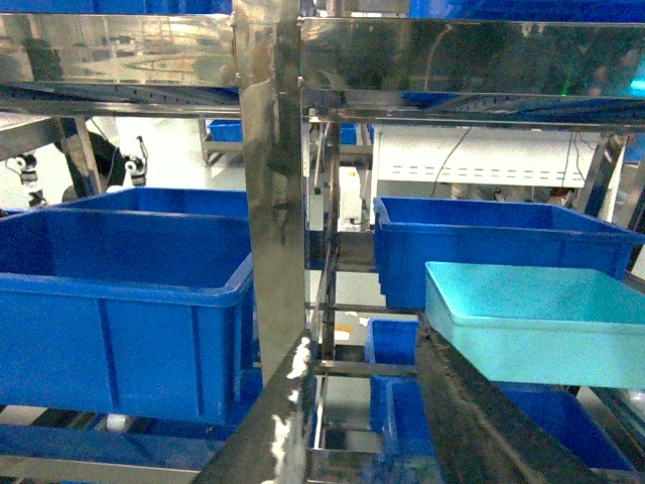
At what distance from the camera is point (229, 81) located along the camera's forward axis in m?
0.227

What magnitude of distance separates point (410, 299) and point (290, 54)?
63.6cm

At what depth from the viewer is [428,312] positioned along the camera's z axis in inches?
28.94

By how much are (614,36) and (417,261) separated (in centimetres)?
56.7

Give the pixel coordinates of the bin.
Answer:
(534,327)

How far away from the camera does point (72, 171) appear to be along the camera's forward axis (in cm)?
103.2

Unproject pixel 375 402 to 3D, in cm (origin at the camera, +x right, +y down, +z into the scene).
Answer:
(11.3, 38.2, 101.5)

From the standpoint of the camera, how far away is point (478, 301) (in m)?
0.759

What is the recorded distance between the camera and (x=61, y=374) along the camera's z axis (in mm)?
456

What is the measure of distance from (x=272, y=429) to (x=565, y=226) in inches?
42.01

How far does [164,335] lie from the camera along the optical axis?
429mm

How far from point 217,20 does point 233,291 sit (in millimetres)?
262

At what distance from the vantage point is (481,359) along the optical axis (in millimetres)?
550

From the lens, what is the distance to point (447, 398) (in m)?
0.082

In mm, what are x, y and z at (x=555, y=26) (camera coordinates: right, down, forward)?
(121, -119, 217)

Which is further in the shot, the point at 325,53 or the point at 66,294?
the point at 66,294

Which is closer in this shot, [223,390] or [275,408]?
[275,408]

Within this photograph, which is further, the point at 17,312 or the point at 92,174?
the point at 92,174
